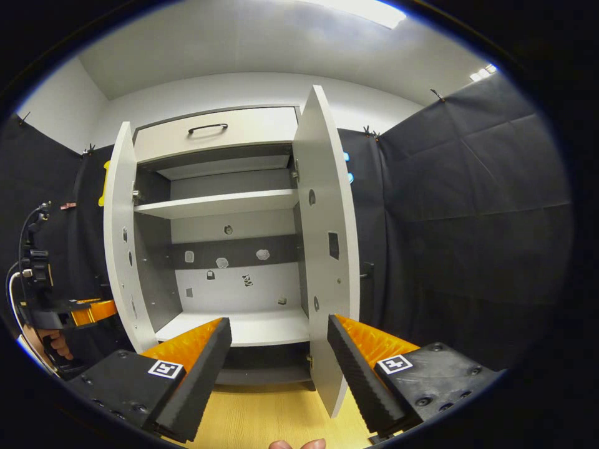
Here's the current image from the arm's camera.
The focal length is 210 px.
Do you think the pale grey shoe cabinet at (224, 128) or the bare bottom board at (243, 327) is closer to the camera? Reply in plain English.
the pale grey shoe cabinet

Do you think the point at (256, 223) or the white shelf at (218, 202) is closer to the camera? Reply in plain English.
the white shelf at (218, 202)

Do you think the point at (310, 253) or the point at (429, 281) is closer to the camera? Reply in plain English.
the point at (310, 253)

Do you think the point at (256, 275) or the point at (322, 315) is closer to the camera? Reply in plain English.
the point at (322, 315)

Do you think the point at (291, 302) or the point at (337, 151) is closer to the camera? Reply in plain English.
the point at (337, 151)

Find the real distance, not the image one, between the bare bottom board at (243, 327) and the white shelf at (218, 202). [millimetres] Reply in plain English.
Estimated: 460 millimetres.

